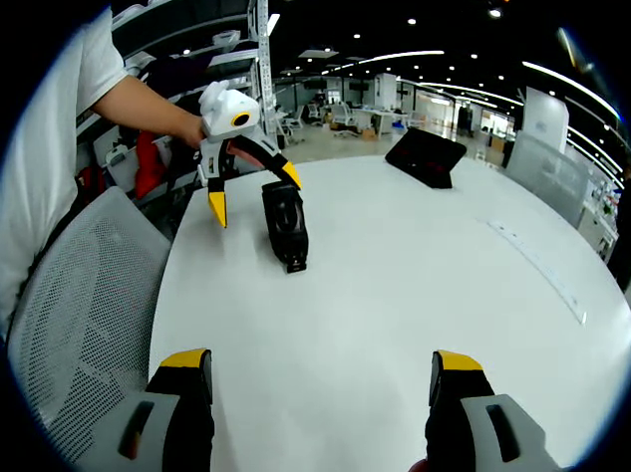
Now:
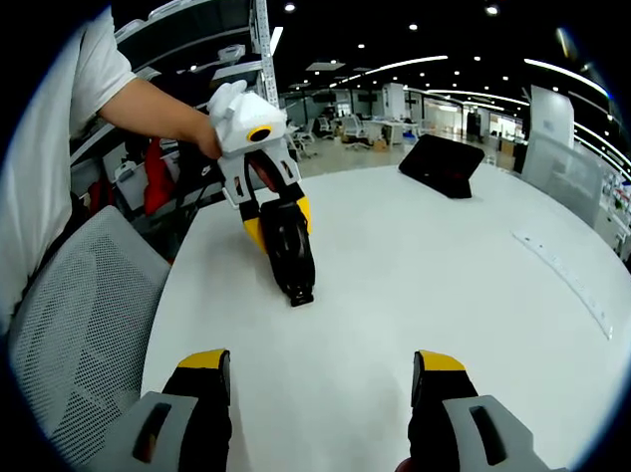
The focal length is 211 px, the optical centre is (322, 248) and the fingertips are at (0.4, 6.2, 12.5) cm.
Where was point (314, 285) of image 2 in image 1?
[308, 255]
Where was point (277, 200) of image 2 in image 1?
[279, 184]
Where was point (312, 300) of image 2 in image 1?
[306, 268]
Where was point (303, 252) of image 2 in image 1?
[299, 226]
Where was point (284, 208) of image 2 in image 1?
[286, 191]
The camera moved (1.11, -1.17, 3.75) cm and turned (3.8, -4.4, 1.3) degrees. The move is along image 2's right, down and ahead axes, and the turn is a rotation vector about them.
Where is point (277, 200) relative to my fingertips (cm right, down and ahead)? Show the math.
In image 1: (279, 184)
Lens distortion: too large to triangulate
Depth: about 22.4 cm
Right of the camera: about -4.9 cm
Down from the camera: about -5.2 cm
Offset = (right, down, depth) - fingertips = (-4.9, -5.2, 22.4) - (0.4, 6.2, 12.5) = (-5.3, -11.4, 9.9) cm
Between the fingers? no
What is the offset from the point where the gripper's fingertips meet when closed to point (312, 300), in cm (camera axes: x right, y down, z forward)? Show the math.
In image 1: (306, 268)
Lens distortion: small
Corrected for the turn = (306, 268) rotated by (-3.8, 4.4, -1.3) degrees = (323, 282)
Parallax in y = 282 - 300 = -18 px
Pixels from centre = 282 - 248 = 34 px
Depth = (focal length * move down - pixels from centre * move ahead) / parallax = (211 * (-1.17) - 34 * 3.75) / (-18) = (-246.87 - 127.5) / (-18) = -374.37 / (-18) = 20.8 cm
Right of the camera: about -1.0 cm
Down from the camera: about 5.3 cm
Offset = (right, down, depth) - fingertips = (-1.0, 5.3, 20.8) - (0.4, 6.2, 12.5) = (-1.4, -0.9, 8.3) cm
Between the fingers? no
